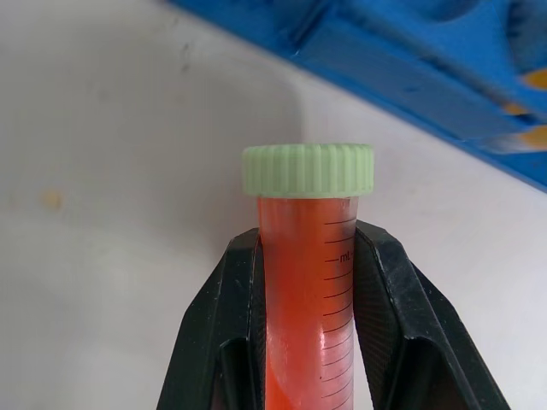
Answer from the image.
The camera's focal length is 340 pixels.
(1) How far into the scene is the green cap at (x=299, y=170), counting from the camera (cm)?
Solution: 7.5 centimeters.
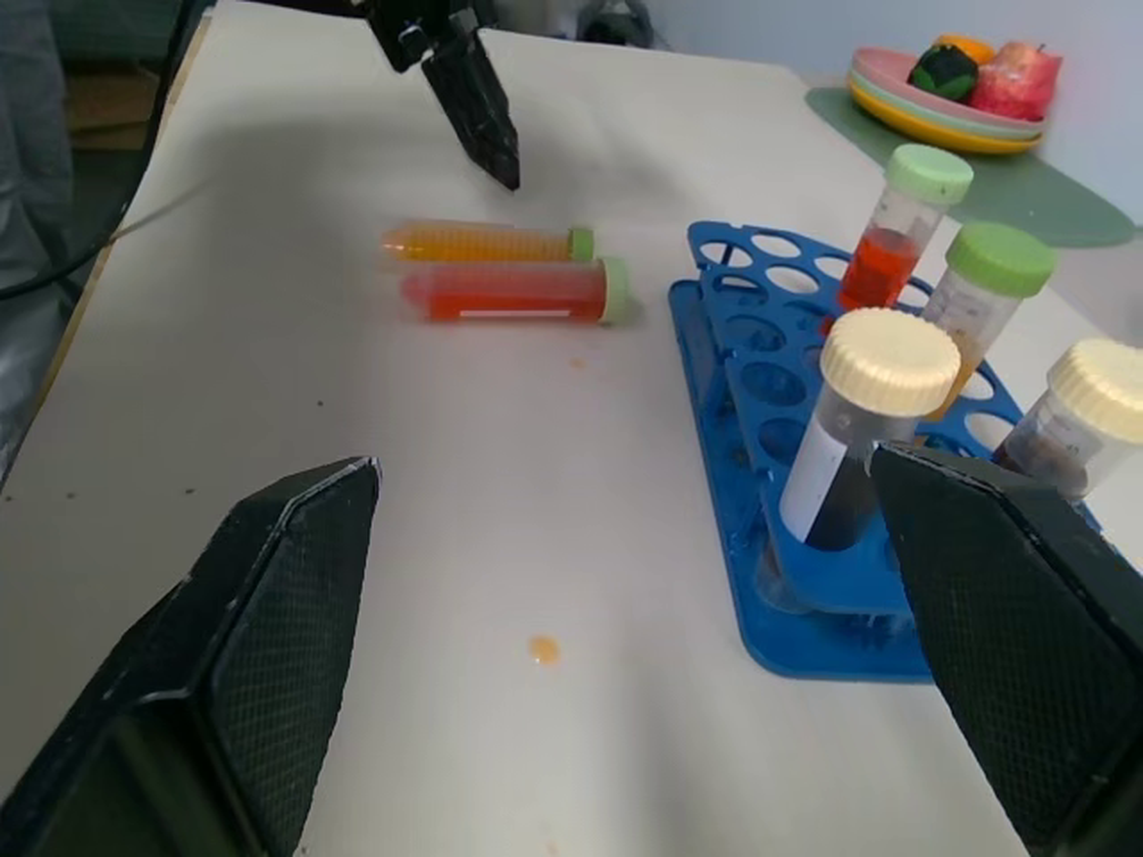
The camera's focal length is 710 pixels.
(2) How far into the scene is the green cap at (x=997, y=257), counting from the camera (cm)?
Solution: 24.2 centimeters.
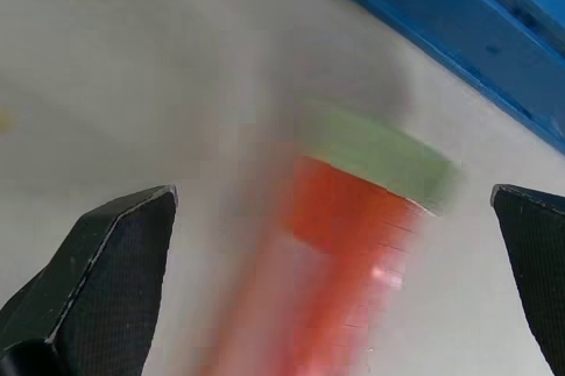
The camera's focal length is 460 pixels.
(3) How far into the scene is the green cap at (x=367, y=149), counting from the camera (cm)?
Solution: 12.5 centimeters.
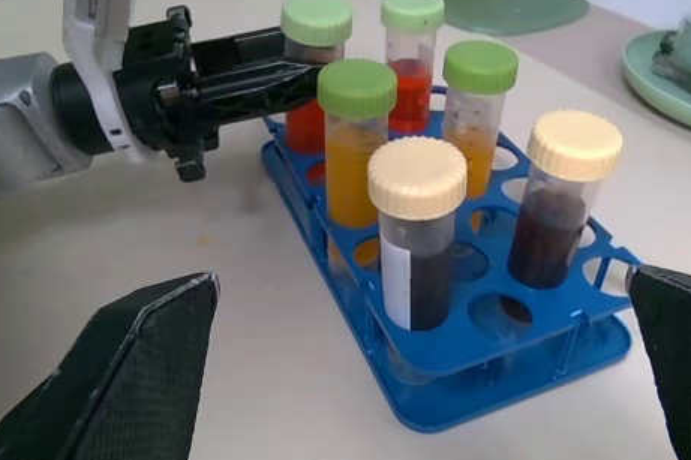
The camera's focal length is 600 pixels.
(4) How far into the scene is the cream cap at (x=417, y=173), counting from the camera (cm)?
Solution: 19.9 centimeters.
